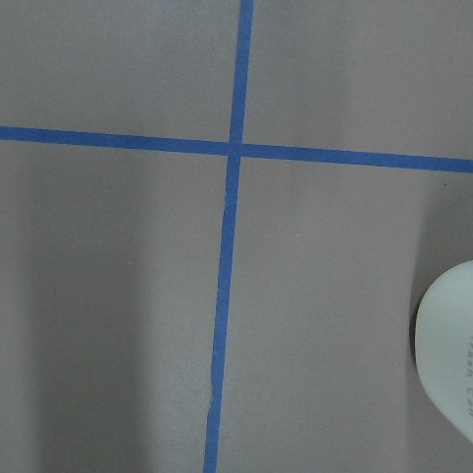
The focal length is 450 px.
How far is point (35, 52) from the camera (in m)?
0.343
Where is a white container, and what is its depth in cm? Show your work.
Pixel: (466, 315)
Edges: (465, 263), (465, 434)
Size in pixels = 434 − 263 = 171 px
True size ≈ 11.4 cm
Depth = focal length × true size ÷ size in pixels = 450 × 11.4 ÷ 171 = 30.0 cm
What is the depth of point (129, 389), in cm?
36.0
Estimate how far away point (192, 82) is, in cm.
34.5
